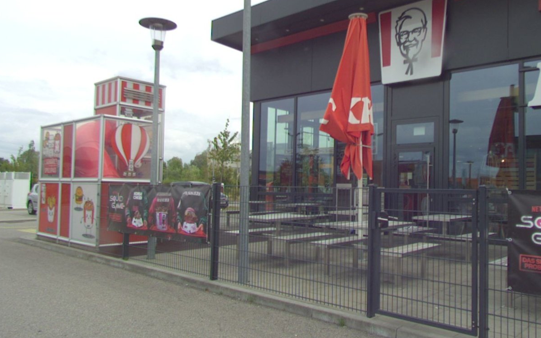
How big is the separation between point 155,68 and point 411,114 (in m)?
6.60

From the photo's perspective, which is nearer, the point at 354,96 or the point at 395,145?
the point at 354,96

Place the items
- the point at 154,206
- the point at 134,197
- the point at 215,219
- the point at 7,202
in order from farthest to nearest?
the point at 7,202 → the point at 134,197 → the point at 154,206 → the point at 215,219

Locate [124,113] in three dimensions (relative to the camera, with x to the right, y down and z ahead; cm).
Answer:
(-344, -129, 1102)

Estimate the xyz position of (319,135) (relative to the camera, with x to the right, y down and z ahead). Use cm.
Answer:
(84, -55, 767)

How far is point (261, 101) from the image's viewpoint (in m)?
15.4

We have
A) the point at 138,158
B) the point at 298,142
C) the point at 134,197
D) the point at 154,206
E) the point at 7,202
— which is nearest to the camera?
the point at 154,206

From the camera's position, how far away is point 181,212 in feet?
21.6

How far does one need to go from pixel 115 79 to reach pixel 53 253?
4.06 metres

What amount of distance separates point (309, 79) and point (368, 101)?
6.30 m

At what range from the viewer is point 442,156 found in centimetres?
1083

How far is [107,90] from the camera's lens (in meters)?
11.3

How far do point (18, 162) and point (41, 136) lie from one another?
52.2 metres

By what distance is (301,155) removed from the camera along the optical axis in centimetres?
3665

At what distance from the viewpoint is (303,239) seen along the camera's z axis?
10.9 m

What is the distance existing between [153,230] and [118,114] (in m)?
4.61

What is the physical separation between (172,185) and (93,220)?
107 inches

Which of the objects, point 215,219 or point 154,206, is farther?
point 154,206

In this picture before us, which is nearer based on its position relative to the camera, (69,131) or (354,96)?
(354,96)

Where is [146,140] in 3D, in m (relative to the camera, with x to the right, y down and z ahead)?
(-2.49, -0.56, 9.38)

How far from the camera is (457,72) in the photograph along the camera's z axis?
1064cm

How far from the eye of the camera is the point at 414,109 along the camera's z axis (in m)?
11.4

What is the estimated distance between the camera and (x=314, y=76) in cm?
1367
